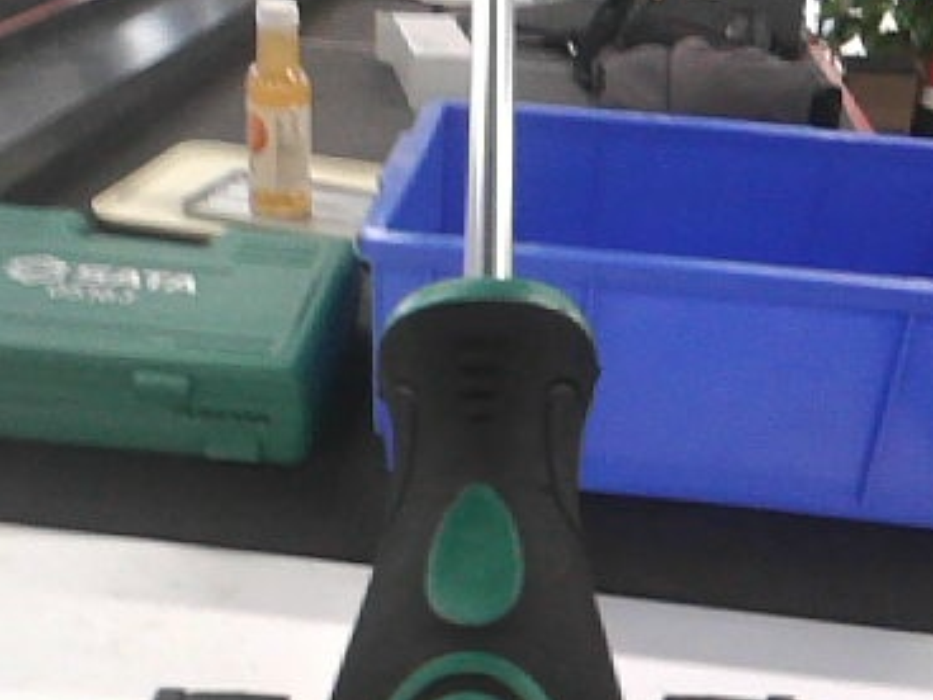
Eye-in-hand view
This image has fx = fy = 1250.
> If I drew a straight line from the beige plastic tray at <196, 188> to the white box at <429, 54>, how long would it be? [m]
0.480
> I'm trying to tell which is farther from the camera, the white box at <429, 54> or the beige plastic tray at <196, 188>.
white box
